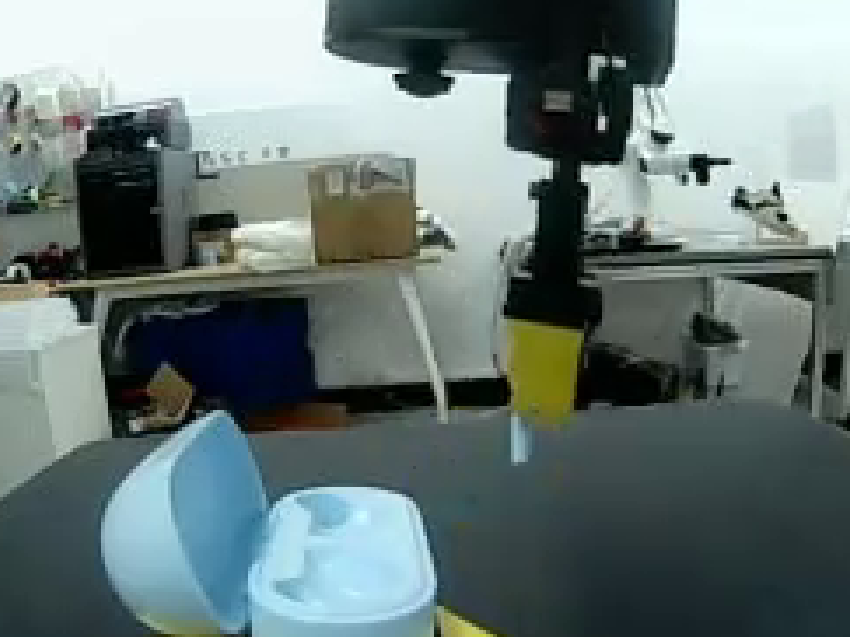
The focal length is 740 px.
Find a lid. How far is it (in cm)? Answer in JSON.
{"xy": [183, 523], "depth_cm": 9.7}
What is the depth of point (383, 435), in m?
0.645
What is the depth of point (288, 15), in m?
2.914
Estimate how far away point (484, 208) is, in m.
2.963
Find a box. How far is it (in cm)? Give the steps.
Position in the image: (362, 194)
Endpoints: (314, 211), (415, 204)
Apparent size = √((415 - 314)² + (211 - 204)²) = 101 px
Real size ≈ 33.3 cm
Depth = focal length × real size / apparent size = 740 × 33.3 / 101 = 244.0 cm
